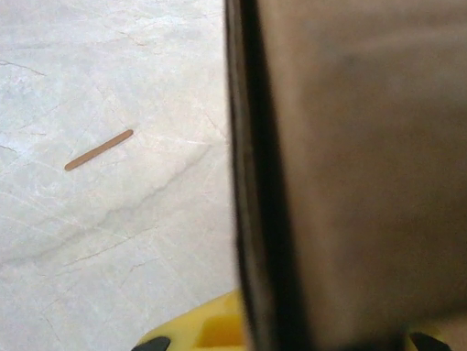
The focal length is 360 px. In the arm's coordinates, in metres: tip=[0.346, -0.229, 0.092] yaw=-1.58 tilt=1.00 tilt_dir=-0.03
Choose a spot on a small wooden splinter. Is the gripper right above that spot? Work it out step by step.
Small wooden splinter: pixel (120, 137)
Spot straight below the gripper: (284, 329)
Gap right in the picture ≈ -0.092 m
Gap up in the picture ≈ 0.099 m
Picture right, in the arm's axes = (cos(yaw), sin(yaw)) = (cos(-1.58), sin(-1.58)) = (-0.009, -1.000)
Picture up, in the arm's axes = (-sin(yaw), cos(yaw)) = (1.000, -0.009)
Move = gap right × picture right + gap up × picture up = -0.092 × (-0.009, -1.000) + 0.099 × (1.000, -0.009) = (0.100, 0.091) m
Goal = tip + move = (0.346, -0.229) + (0.100, 0.091) = (0.446, -0.138) m
Length of the move = √(0.100² + 0.091²) = 0.135 m
Lined up (within 0.02 m)? 0.135 ≥ 0.02, so no
